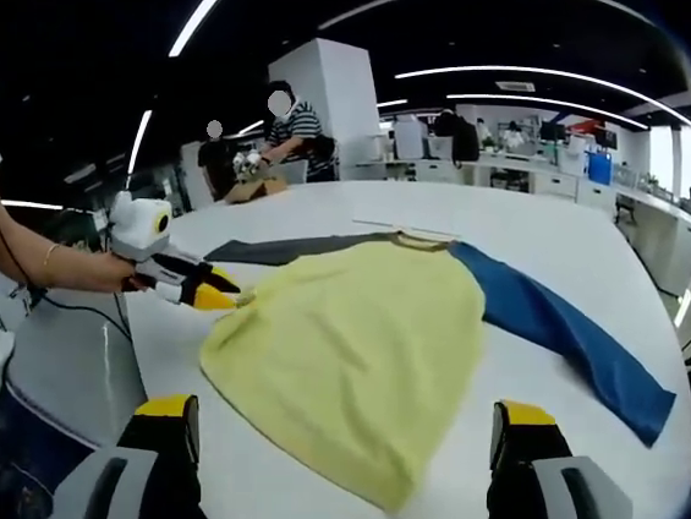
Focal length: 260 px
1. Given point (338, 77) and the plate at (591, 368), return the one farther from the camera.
Not visible
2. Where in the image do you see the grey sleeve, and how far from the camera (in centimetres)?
(294, 247), 54.9 centimetres
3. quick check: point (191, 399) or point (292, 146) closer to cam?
Point (191, 399)
